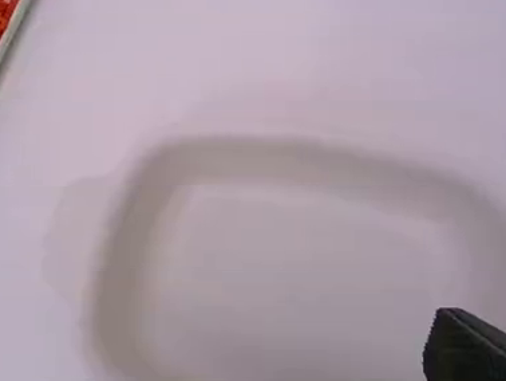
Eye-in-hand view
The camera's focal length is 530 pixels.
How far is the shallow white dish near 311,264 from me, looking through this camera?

26.3 cm.

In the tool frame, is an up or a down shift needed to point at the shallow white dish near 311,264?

Down.

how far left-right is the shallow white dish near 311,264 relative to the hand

Right: 6.5 cm.

